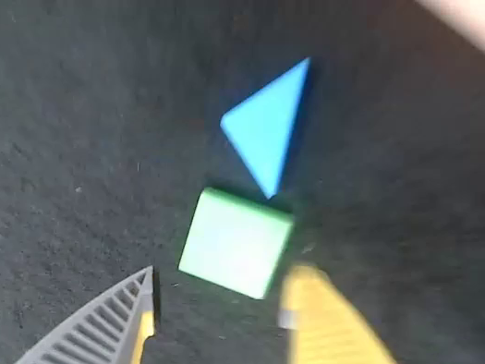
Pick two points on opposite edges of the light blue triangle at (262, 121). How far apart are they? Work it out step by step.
True size ≈ 2.4 cm
Endpoints: (226, 112), (292, 129)
Apparent size = √((292 − 226)² + (129 − 112)²) = 68 px
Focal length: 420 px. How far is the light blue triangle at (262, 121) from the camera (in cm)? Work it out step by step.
Distance from the camera = focal length × true size / apparent size = 420 × 2.4 / 68 = 14.8 cm
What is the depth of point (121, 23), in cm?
16.9
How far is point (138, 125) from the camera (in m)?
0.180
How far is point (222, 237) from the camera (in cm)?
17.1
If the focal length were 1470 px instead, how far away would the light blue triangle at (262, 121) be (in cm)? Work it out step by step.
Distance from the camera = focal length × true size / apparent size = 1470 × 2.4 / 68 = 51.9 cm
